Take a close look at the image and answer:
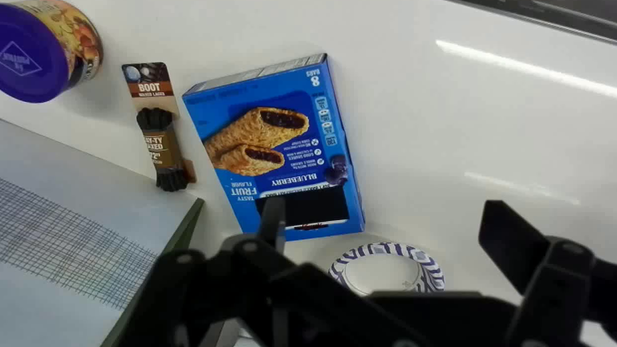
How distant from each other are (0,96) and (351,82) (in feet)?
1.338

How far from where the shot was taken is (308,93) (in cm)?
34.6

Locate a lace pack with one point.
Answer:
(161, 137)

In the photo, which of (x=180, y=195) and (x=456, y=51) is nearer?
(x=456, y=51)

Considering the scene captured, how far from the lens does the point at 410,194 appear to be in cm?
43.1

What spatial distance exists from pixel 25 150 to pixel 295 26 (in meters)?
0.343

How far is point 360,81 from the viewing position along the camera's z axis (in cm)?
36.6

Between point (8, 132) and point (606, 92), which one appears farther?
point (8, 132)

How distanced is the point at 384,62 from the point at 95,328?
0.361 meters

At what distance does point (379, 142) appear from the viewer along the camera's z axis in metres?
0.399

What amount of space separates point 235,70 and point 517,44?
26.9cm

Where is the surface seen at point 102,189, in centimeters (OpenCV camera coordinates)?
(-24.0, 1.9, 42.8)

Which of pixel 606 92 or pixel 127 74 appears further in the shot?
pixel 127 74

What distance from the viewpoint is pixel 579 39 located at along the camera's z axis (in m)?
0.321

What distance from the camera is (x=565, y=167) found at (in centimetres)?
38.8

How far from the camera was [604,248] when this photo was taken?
0.437 metres

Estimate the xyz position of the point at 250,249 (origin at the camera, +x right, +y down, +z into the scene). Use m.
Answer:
(-0.018, 0.024, 0.113)

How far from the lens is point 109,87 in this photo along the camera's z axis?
0.407 metres
